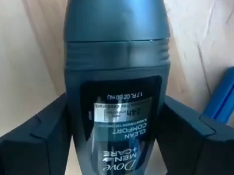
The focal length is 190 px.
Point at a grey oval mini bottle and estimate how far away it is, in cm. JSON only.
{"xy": [115, 53], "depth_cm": 7.0}
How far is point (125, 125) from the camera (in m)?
0.075
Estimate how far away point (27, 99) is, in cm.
11.6
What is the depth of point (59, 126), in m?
0.072
